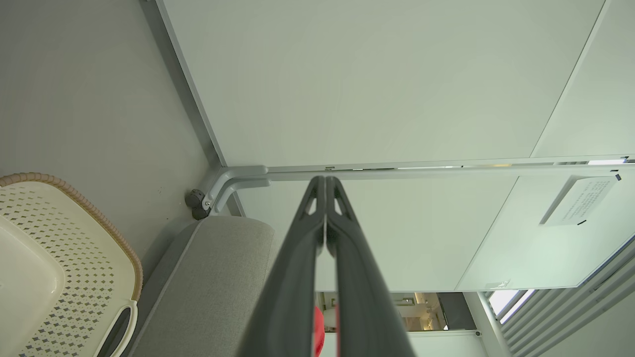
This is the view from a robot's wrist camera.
Could you check which is nearer to the camera, the spot at [483, 199] or the spot at [304, 33]? Use a full sentence. In the depth comparison of the spot at [483, 199] and the spot at [304, 33], the closer one is the spot at [304, 33].
Determine whether the spot at [587, 166] is located at a distance greater than 2000 mm from the camera. no
Checking: how far is the spot at [254, 200] from the spot at [522, 279]? A rough figure will do. Use a full sentence. The real-world distance between the spot at [254, 200] and the spot at [522, 279] is approximately 1608 mm.
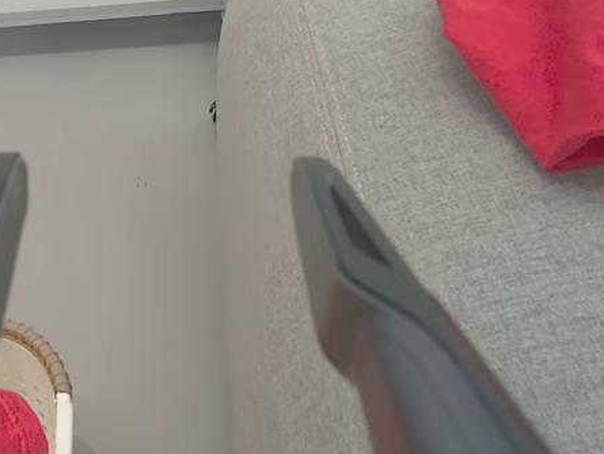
Could you check which is nearer to the camera, the spot at [327, 245] or the spot at [572, 52]? Use a full sentence. In the depth comparison of the spot at [327, 245] and the spot at [572, 52], the closer one is the spot at [327, 245].
Determine whether the spot at [61, 121] is located at a distance greater than 1000 mm from the camera. no
Checking: how far is the spot at [164, 78] from the spot at [194, 101]? A rough figure will do. Use a full sentence. The real-world distance between the spot at [164, 78] and the spot at [194, 101] is approximately 61 mm.
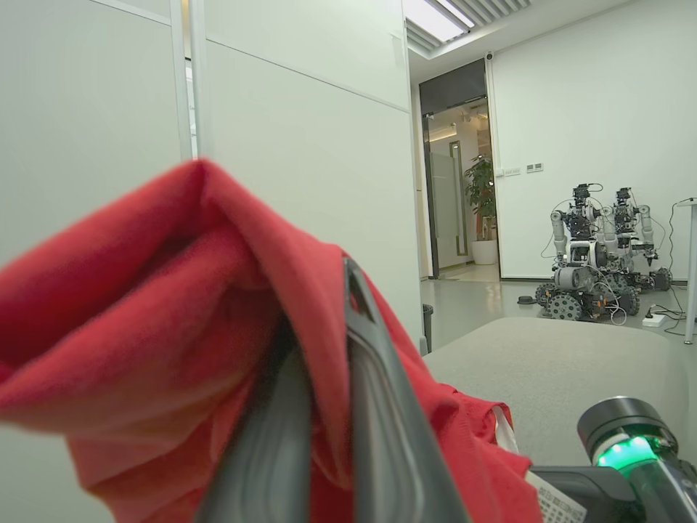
Could you check which is nearer to the camera, the spot at [536, 232] or the spot at [665, 264]? Use a full sentence. In the depth comparison of the spot at [536, 232] and the spot at [665, 264], the closer one is the spot at [665, 264].
Determine whether the spot at [558, 385] is located at a distance greater than 1100 mm from the camera. no
Checking: how far is the spot at [536, 232] from the spot at [675, 67]? A rough figure will do. Use a full sentence. The real-world distance between the spot at [536, 232] and the spot at [675, 67] is approximately 1656 mm.
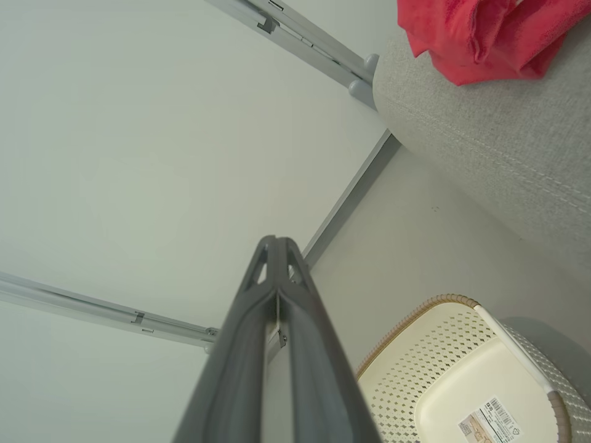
Could you check which is nearer to the camera, the spot at [209, 274] or the spot at [3, 24]? Use a full sentence. In the depth comparison of the spot at [209, 274] and the spot at [3, 24], the closer one is the spot at [3, 24].
Determine whether the spot at [450, 304] is located at a distance greater than 1000 mm from the camera. no
Checking: how far is the spot at [542, 346] from the spot at [154, 119]? A rough figure will do. Use a full sentence. The real-world distance between the spot at [542, 346] and the spot at [154, 119] is approximately 876 mm.
